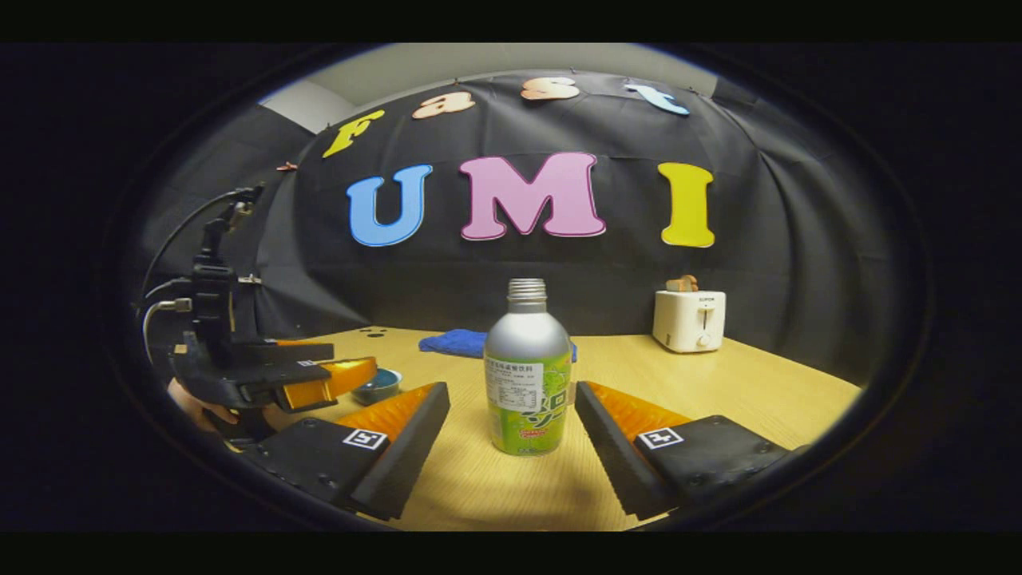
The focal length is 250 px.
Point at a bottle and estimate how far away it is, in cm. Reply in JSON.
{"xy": [527, 350], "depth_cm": 15.8}
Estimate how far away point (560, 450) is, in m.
0.200
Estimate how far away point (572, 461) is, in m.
0.180
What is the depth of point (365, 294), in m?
0.716
